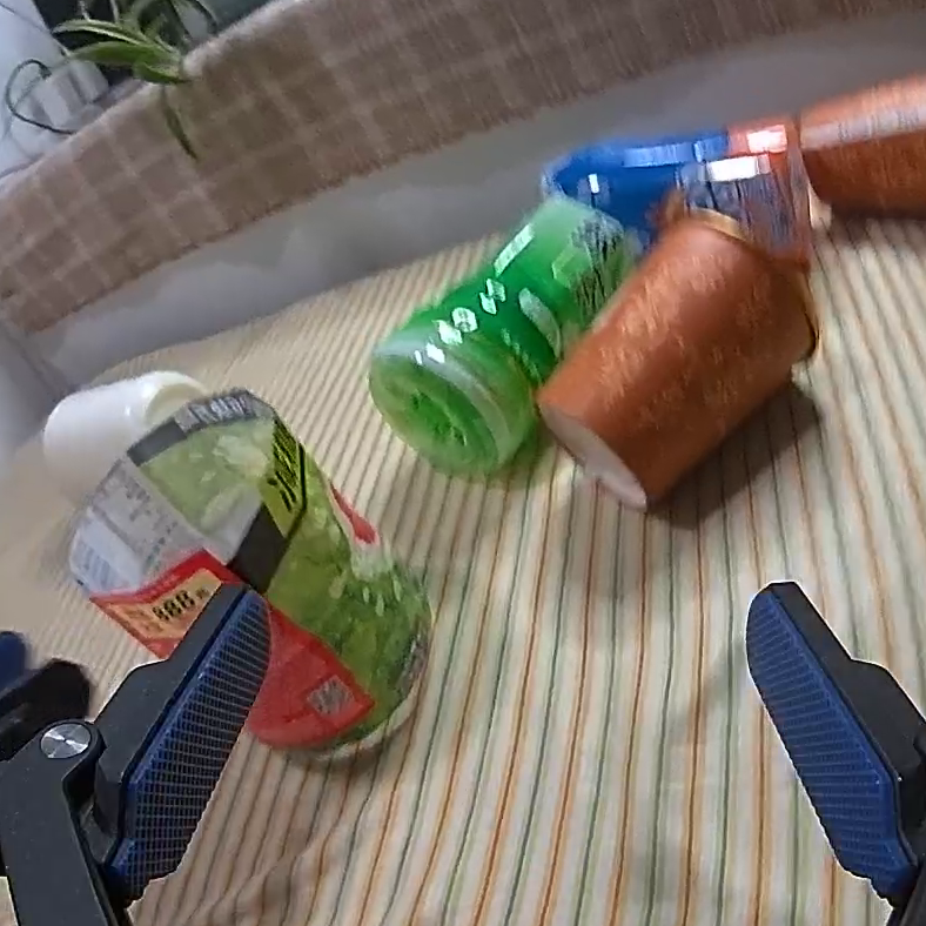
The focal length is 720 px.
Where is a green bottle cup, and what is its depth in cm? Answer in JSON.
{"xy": [460, 376], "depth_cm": 25.3}
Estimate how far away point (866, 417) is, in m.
0.232
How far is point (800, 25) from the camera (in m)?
0.372
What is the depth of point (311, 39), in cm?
41.3
